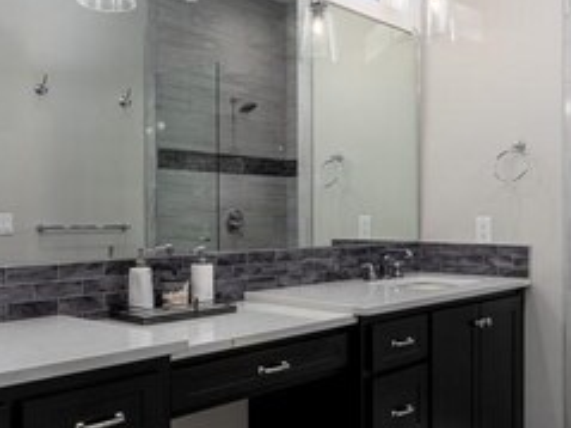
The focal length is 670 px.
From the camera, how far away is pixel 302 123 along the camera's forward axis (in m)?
2.81

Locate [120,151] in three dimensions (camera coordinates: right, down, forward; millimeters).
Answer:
(-506, -191, 2138)

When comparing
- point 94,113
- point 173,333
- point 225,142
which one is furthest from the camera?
point 225,142

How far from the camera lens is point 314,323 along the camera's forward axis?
1994 mm

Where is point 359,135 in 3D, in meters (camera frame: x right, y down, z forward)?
(0.35, -0.36, 3.07)

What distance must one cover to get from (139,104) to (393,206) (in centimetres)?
144

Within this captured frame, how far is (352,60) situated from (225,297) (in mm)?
1265

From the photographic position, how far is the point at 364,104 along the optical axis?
3.10m

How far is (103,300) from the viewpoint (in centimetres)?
208

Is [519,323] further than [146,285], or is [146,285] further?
[519,323]

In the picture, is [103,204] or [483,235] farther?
[483,235]

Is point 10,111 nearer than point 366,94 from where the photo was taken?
Yes

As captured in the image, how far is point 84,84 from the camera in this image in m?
2.06

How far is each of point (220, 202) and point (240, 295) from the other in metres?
0.35

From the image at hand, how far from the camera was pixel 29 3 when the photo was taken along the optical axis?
1.94 meters

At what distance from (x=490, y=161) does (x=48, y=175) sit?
6.50 feet

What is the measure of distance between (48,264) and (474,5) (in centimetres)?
228

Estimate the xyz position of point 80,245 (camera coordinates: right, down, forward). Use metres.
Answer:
(-0.60, 0.09, 2.03)

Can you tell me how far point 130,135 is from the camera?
2166 millimetres

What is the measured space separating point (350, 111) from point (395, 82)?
382 mm

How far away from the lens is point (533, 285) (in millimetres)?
2932

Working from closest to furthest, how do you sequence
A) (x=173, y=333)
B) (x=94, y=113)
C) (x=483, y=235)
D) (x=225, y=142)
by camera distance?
(x=173, y=333) → (x=94, y=113) → (x=225, y=142) → (x=483, y=235)

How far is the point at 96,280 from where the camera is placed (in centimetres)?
206
